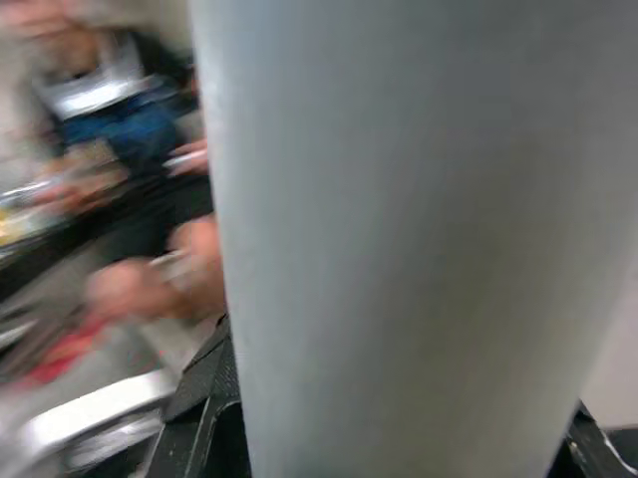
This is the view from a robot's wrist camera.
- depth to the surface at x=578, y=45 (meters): 0.038
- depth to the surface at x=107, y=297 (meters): 0.890
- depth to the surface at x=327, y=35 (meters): 0.038
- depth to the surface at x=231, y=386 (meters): 0.065
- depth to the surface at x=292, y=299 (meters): 0.052
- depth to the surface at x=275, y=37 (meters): 0.041
